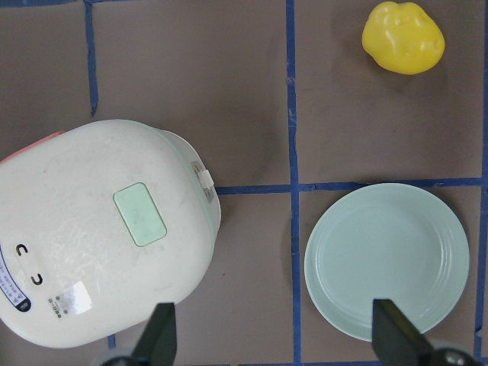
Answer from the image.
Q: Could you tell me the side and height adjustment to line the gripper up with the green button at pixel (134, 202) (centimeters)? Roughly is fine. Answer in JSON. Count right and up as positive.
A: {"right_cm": -10, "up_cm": 3}
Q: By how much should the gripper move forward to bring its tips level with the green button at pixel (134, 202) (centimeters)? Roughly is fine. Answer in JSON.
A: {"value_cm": 11}
